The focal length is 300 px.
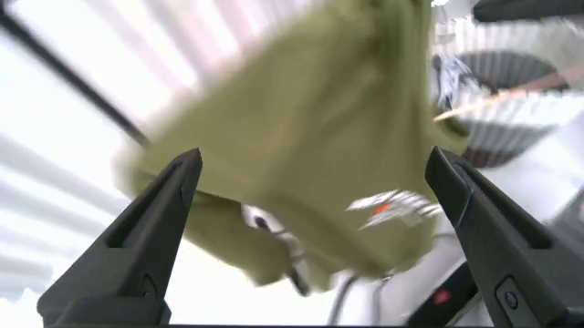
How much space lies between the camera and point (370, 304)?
1034 mm

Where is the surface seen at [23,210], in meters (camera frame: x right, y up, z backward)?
(-1.147, -0.191, -1.258)

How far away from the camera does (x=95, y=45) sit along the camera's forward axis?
1029 millimetres

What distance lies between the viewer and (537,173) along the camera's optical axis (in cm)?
109.4

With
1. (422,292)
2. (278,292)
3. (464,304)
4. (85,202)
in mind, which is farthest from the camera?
(85,202)

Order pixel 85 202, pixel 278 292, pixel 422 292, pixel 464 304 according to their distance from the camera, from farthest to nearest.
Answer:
pixel 85 202, pixel 278 292, pixel 422 292, pixel 464 304

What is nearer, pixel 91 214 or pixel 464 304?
pixel 464 304

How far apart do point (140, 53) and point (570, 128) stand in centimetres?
167.7

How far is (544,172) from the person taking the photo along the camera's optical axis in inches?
42.87

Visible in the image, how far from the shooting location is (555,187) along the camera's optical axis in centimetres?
105.5

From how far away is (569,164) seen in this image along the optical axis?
1.08m

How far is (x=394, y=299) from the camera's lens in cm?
101.4

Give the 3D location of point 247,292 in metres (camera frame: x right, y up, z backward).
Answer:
(-0.172, -0.508, -1.187)

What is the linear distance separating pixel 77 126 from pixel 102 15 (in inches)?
17.83

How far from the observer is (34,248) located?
4.631ft

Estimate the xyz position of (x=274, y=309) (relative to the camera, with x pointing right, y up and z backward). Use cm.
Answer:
(-6.3, -54.8, -112.4)

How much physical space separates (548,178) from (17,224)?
2163 mm

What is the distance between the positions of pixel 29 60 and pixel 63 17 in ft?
0.59

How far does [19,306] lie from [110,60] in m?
1.37

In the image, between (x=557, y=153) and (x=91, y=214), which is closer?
(x=557, y=153)

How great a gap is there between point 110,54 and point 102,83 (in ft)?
0.40

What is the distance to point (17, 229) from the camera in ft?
4.29

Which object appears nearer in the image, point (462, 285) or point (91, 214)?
point (462, 285)
